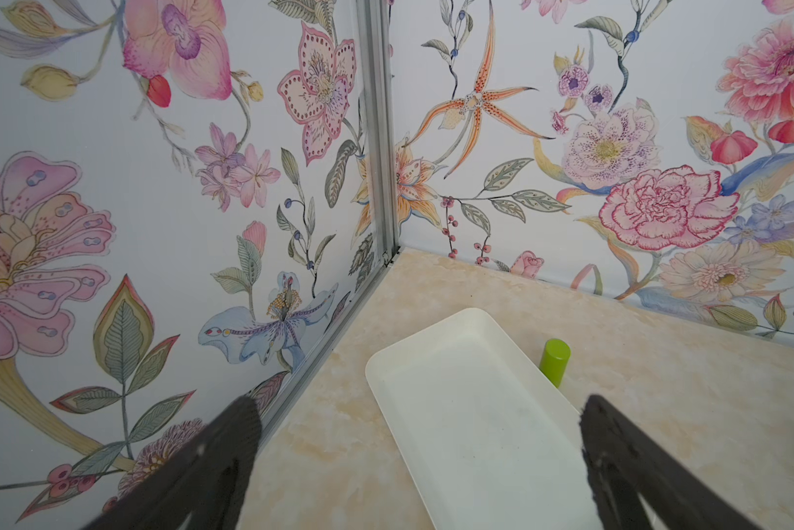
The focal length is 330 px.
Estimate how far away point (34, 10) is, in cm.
19.2
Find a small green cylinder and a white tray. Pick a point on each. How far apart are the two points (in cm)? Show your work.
Small green cylinder: pixel (555, 359), depth ≈ 39.5 cm
White tray: pixel (483, 422), depth ≈ 38.9 cm
Offset across the image ≈ 11.1 cm
Depth offset = 39.5 - 38.9 = 0.6 cm
Total distance = sqrt(offset across the image^2 + depth offset^2) = sqrt(11.1^2 + 0.6^2) = 11.1 cm
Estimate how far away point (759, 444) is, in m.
0.370
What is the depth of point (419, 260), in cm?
63.2
